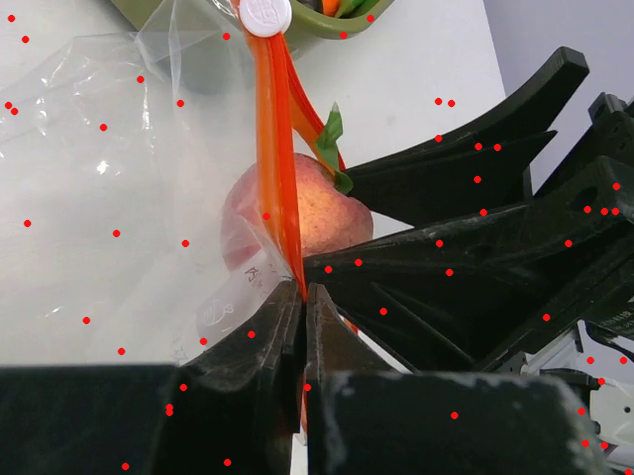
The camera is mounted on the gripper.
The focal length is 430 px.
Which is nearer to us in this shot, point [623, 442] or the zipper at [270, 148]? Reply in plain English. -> It looks like the zipper at [270, 148] is nearer.
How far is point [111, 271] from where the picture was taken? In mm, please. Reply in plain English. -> 323 mm from the camera.
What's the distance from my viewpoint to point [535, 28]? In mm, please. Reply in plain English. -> 736 mm.
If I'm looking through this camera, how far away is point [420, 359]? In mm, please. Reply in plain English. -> Its depth is about 164 mm.
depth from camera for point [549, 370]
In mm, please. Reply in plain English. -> Maybe 514 mm.
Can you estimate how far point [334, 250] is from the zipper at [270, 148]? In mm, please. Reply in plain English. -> Close to 53 mm.
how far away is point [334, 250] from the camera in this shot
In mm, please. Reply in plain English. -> It's 180 mm away.
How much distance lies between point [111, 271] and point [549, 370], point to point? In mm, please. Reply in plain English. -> About 496 mm.
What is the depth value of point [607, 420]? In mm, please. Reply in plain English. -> About 447 mm from the camera.
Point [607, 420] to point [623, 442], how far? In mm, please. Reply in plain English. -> About 26 mm apart.
